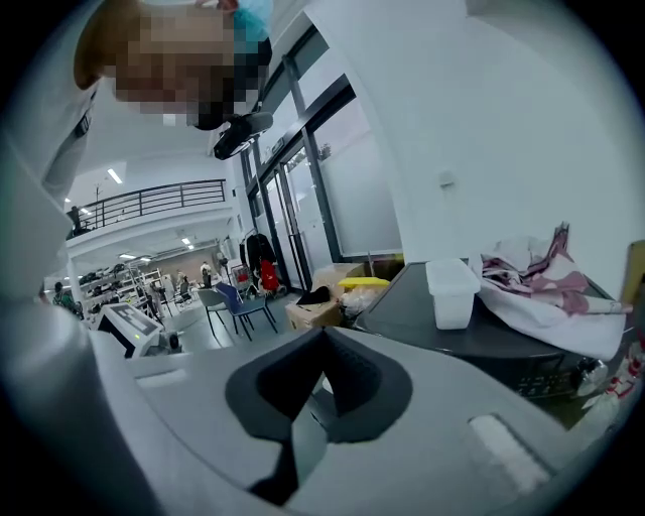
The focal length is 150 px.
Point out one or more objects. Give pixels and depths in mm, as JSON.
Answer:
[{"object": "dark-topped machine", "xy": [423, 315], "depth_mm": 277}, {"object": "white tub", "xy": [450, 293], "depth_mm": 182}]

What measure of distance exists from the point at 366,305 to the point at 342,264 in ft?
2.350

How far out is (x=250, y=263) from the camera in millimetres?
2770

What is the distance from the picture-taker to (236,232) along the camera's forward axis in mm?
4256

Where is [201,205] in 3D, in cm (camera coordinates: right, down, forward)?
(-339.6, -139.6, 359.3)

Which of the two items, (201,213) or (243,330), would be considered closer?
(243,330)

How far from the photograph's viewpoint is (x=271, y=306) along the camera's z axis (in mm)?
2634

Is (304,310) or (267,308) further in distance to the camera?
(267,308)

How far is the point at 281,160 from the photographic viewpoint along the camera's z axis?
2.191m

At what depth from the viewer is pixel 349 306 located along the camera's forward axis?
99.8 centimetres

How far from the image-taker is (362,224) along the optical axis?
61.90 inches

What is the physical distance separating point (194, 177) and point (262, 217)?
291.7 cm

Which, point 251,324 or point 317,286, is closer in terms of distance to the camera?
point 317,286

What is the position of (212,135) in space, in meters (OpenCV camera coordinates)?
(-3.036, -3.326, 3.095)

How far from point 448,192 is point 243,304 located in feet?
7.532

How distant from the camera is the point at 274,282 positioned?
2.796 m

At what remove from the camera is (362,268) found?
1.447 meters

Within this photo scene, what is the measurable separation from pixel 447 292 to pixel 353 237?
1.554 metres
